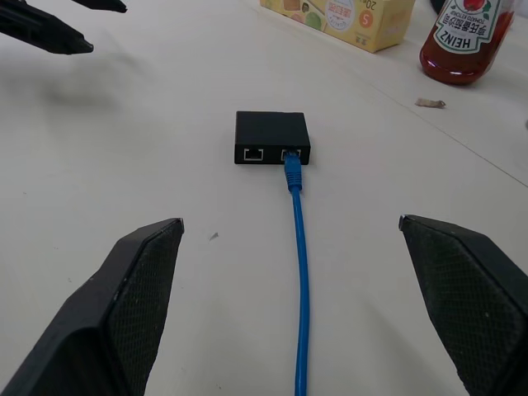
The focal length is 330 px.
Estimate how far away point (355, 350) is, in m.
0.148
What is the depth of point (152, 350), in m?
0.074
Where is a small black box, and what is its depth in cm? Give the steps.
Location: (266, 134)
Edge pixels: (236, 137), (309, 138)
Span in pixels = sqrt((309 - 236)^2 + (138 - 137)^2) = 73 px
Physical span: about 5.3 cm
Depth = focal length * physical span / span in pixels = 330 * 5.3 / 73 = 24.0 cm
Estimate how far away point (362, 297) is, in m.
0.166
